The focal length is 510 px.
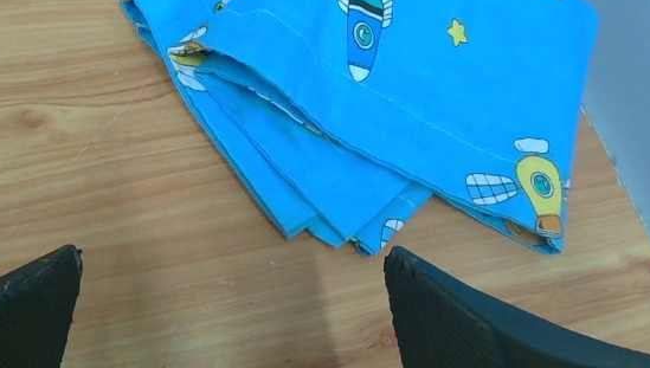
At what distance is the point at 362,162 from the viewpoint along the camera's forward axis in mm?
213

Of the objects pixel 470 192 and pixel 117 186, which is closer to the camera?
pixel 117 186

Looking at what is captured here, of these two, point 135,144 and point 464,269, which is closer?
point 135,144

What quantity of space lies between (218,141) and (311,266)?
61 millimetres

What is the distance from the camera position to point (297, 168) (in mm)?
201

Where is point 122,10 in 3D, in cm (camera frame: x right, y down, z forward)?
(-8.8, -7.6, 21.2)

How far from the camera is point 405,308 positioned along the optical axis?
0.135m

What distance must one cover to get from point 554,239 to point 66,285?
0.632 ft

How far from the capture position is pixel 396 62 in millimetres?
229

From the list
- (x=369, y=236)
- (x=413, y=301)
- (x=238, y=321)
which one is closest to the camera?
(x=413, y=301)

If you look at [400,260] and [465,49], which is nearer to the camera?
[400,260]

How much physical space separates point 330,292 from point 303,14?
11.1 cm

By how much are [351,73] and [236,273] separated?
9.6 centimetres

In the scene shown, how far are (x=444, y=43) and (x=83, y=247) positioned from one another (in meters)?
0.179

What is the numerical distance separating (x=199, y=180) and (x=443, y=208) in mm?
105

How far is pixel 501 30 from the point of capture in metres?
0.259

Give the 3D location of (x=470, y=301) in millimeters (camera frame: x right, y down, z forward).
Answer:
(29, 24, 106)

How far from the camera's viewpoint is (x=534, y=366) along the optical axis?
76mm

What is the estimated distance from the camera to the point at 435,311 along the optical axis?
113mm

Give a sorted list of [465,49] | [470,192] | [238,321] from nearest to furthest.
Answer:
[238,321], [470,192], [465,49]

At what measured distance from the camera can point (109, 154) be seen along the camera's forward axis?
0.186 metres

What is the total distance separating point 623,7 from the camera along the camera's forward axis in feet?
1.011

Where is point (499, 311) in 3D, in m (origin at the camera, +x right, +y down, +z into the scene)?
(0.033, 0.024, 0.102)
